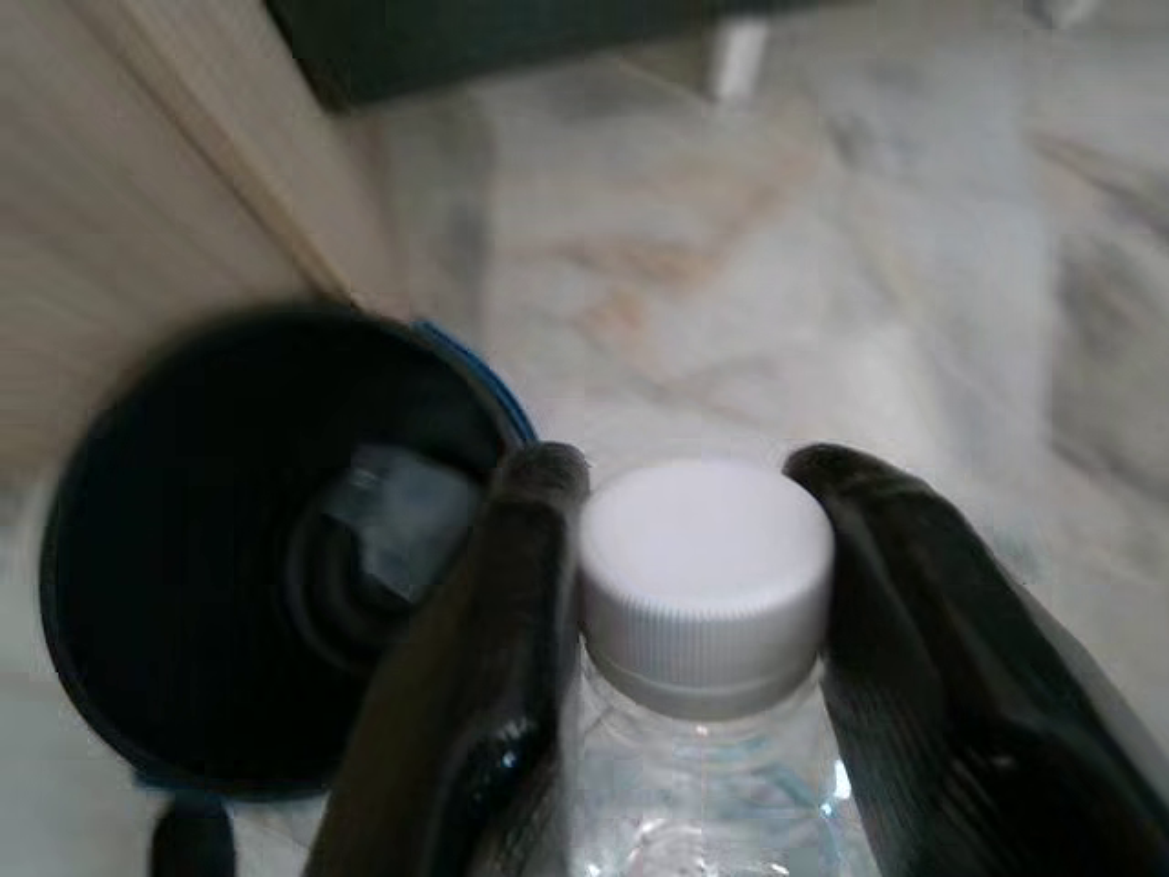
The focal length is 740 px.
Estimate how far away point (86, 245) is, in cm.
37.2
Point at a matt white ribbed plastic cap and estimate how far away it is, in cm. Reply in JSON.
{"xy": [707, 558], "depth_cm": 7.6}
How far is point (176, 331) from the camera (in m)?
0.48
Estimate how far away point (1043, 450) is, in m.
0.76
